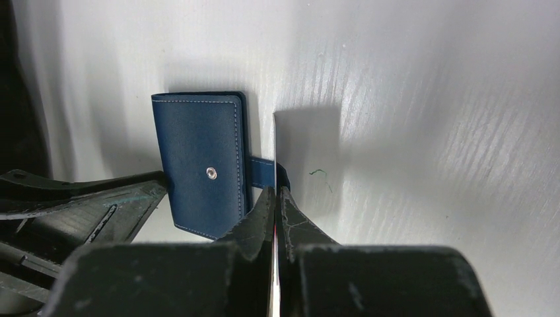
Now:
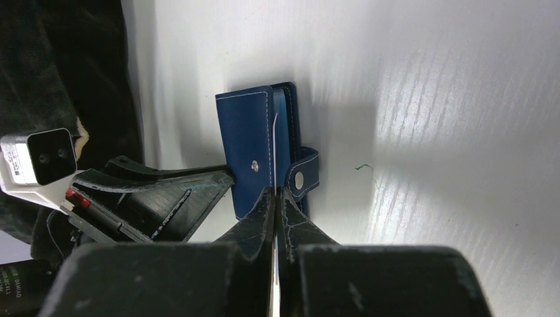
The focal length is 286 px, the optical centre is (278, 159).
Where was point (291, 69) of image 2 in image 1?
[240, 74]
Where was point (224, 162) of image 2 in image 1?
[160, 168]
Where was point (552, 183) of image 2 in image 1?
[476, 182]
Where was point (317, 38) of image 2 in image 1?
[269, 44]
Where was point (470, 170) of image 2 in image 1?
[415, 173]
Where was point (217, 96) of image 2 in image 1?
[154, 97]
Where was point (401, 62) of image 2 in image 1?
[355, 75]
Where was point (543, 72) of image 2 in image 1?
[471, 92]
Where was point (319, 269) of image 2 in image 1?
on the gripper
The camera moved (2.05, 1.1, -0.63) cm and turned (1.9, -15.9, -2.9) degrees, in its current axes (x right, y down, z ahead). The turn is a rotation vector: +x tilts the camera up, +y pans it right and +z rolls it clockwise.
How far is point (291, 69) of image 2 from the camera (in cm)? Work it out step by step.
Same point in image 1: (240, 74)
Lens distortion: small
Without the rotation = (240, 74) rotated by (-1.9, 15.9, 2.9) degrees = (324, 84)
Shift in x = 324 - 291 = 33 px
Pixels from centre = 324 - 278 = 46 px
Depth = (focal length * move right - pixels from centre * move ahead) / shift = (286 * 2.05 - 46 * (-0.63)) / 33 = (586.3 - (-28.98)) / 33 = 615.28 / 33 = 18.6 cm
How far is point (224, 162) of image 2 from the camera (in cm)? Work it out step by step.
Same point in image 1: (160, 168)
Lens distortion: small
Without the rotation = (160, 168) rotated by (-1.9, 15.9, 2.9) degrees = (245, 173)
Shift in x = 245 - 224 = 21 px
Pixels from centre = 245 - 278 = -33 px
Depth = (focal length * move right - pixels from centre * move ahead) / shift = (286 * 2.05 - (-33) * (-0.63)) / 21 = (586.3 - 20.79) / 21 = 565.51 / 21 = 26.9 cm
